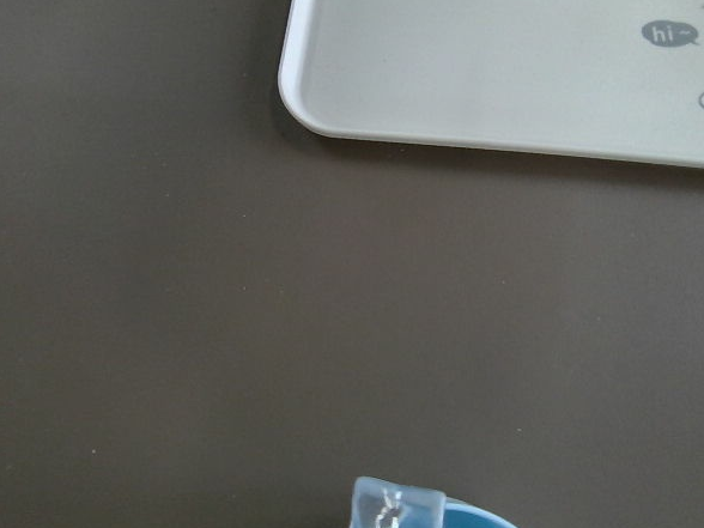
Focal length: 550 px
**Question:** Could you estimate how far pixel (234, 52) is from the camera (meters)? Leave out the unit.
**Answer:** 0.317

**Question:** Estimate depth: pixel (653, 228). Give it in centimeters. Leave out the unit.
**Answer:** 27.3

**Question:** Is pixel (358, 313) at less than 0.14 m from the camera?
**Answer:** no

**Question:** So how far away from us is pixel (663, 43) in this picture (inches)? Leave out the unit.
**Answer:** 11.6

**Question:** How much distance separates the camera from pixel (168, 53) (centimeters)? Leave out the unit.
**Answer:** 32.1

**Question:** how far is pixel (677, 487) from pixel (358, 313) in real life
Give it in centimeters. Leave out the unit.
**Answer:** 16.1

